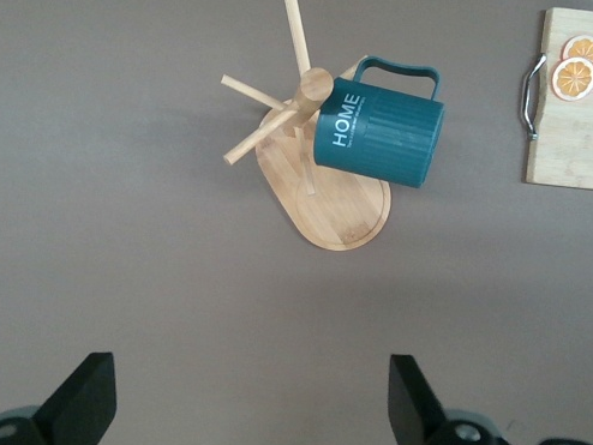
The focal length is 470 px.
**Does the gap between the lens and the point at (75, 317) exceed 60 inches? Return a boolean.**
false

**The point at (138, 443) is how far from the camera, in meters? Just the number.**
0.644

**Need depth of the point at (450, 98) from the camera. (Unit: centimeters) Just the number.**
63.9

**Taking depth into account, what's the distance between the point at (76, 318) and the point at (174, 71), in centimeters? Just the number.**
35.7

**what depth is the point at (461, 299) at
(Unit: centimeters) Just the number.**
66.5

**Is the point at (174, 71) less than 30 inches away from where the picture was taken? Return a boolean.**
true

